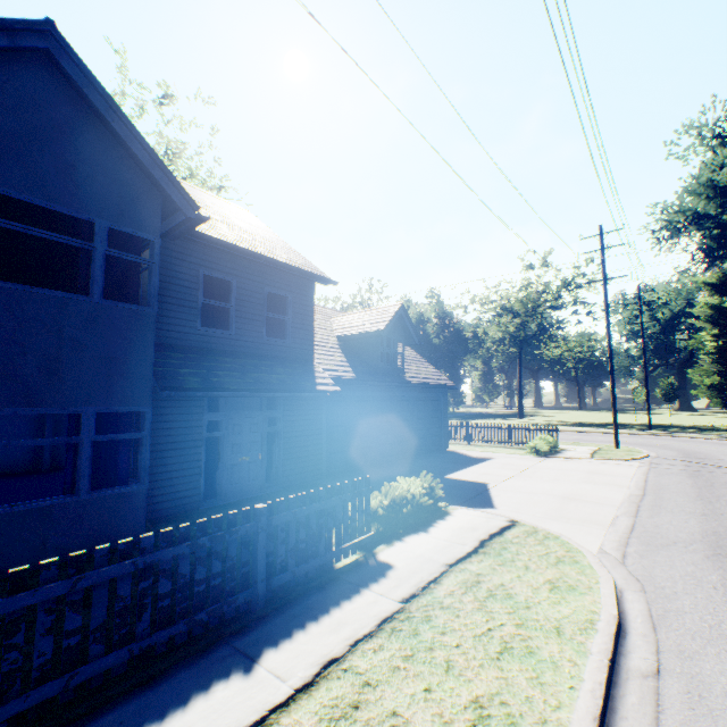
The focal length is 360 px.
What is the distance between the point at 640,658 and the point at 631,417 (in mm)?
59033

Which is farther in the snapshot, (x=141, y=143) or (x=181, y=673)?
(x=141, y=143)

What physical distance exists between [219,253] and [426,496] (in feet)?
26.9

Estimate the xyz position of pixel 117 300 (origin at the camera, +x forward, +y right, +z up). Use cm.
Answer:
(732, -495, 127)

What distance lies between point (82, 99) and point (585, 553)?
39.4ft

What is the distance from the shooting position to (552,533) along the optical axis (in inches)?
274

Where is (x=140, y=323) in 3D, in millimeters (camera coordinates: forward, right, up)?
(7242, -4447, 803)

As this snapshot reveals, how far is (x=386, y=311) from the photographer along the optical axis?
53.4 feet

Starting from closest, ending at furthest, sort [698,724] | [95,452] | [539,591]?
[698,724], [539,591], [95,452]

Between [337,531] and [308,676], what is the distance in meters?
2.51

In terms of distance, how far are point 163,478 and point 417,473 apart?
8291 millimetres

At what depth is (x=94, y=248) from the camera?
22.2ft

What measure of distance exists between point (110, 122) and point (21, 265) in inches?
283

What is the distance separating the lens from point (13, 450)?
1372 centimetres

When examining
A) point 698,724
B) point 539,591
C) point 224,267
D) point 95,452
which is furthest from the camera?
point 224,267

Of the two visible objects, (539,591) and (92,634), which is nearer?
(92,634)

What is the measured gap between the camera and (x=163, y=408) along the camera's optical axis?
8539mm

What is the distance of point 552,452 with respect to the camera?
17.5 metres

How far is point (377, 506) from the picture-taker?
280 inches

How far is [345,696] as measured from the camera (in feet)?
10.3

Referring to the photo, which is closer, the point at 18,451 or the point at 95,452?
the point at 95,452

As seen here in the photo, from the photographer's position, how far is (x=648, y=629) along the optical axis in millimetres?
4230

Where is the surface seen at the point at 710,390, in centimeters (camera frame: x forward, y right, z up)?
(5012, 4785, -368)
